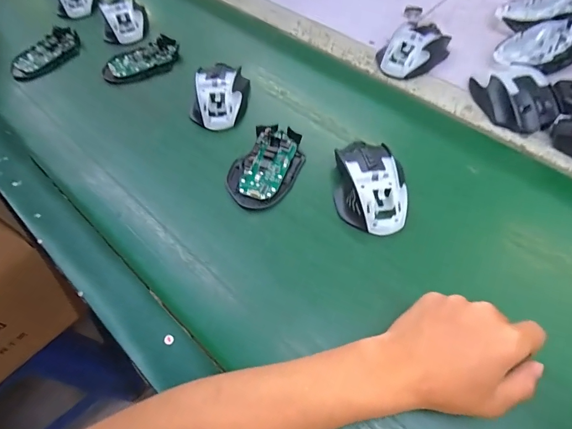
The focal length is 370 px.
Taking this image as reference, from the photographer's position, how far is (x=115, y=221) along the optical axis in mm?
409

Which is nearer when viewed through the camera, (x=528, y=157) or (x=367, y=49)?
(x=528, y=157)

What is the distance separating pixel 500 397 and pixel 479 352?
4.0cm

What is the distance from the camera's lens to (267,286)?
1.184 ft

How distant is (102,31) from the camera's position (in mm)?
595

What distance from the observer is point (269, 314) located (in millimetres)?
349

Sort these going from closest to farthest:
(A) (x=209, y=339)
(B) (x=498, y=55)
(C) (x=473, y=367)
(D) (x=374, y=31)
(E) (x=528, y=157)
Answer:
(C) (x=473, y=367) < (A) (x=209, y=339) < (E) (x=528, y=157) < (B) (x=498, y=55) < (D) (x=374, y=31)

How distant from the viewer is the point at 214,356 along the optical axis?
13.24 inches

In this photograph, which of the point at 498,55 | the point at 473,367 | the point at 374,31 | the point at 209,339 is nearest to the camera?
the point at 473,367

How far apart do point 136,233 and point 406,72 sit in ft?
1.324

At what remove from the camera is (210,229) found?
0.390 metres

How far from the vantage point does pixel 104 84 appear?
0.537 m

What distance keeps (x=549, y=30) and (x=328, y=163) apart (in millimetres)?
370

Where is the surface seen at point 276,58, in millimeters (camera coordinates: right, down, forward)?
(-16, -231, 551)

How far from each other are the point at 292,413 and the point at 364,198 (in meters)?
0.213

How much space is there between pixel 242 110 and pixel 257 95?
39 millimetres

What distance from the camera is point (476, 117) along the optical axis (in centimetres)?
47.9

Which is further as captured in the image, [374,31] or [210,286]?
[374,31]

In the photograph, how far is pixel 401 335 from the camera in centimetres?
28.1

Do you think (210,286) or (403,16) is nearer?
(210,286)

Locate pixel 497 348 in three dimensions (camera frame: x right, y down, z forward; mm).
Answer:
(141, 90, 257)

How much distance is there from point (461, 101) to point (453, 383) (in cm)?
37.1

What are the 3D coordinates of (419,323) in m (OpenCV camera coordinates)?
(0.100, 0.082, 0.284)
